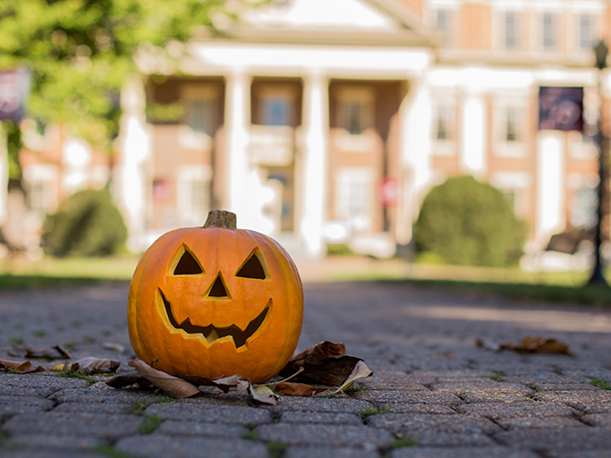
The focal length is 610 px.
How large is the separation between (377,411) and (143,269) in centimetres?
123

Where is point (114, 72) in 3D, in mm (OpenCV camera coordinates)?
(-3908, -3186, 12339)

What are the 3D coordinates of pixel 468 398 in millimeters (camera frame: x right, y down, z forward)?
(733, 763, 2730)

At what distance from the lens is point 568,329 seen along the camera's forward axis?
6018mm

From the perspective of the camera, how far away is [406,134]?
25.2m

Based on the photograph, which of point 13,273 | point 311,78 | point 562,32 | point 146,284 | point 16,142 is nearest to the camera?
point 146,284

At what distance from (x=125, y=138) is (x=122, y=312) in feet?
63.4

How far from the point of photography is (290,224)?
27262 millimetres

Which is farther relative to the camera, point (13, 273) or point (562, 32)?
point (562, 32)

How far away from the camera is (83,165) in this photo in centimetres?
2492

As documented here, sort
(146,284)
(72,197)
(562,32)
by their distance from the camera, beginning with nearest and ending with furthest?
(146,284) < (72,197) < (562,32)

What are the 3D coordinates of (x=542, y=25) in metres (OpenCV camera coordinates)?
(11.30, -9.70, 28.92)

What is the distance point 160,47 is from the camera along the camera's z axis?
1295 cm

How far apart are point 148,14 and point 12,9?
266 centimetres

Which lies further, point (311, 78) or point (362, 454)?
point (311, 78)

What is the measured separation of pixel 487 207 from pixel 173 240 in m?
15.5

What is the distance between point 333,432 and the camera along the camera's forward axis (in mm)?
2081

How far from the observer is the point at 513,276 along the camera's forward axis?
1464 cm

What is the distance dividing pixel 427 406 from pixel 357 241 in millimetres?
23581

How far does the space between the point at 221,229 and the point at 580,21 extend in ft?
102

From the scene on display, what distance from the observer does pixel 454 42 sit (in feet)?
94.9

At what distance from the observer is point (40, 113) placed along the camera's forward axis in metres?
12.2
